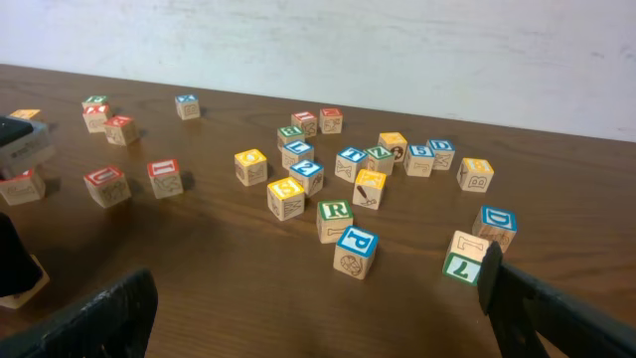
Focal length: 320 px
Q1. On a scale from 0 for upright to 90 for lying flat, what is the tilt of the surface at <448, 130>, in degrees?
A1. about 90°

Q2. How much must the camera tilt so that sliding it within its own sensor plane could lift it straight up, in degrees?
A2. about 35°

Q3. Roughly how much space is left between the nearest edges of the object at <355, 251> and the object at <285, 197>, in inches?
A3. about 2.6 in

